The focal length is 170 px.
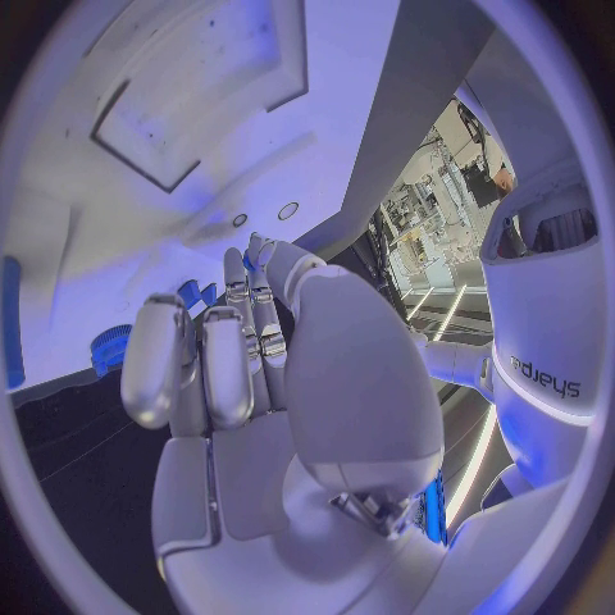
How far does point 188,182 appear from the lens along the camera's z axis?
0.233 ft

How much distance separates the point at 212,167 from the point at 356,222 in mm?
386

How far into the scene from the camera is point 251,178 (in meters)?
0.097

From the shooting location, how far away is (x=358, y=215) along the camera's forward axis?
1.132 feet

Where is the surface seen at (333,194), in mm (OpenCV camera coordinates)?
(38, -109, 191)

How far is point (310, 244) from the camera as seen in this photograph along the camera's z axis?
0.333 metres

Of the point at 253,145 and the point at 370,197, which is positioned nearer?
the point at 253,145

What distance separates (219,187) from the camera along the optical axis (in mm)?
88

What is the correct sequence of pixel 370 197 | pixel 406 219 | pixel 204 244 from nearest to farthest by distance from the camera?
pixel 204 244, pixel 370 197, pixel 406 219

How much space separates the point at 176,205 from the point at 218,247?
6.2 cm

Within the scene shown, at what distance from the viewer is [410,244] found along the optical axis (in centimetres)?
275.1

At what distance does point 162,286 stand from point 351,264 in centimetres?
68.0

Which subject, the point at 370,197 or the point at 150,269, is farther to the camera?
the point at 370,197

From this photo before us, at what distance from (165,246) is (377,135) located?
7.60 inches

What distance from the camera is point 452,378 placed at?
340 mm

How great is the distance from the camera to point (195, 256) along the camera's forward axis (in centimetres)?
12.7

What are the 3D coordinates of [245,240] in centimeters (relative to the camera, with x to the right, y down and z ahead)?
(-5.5, -5.1, 15.8)
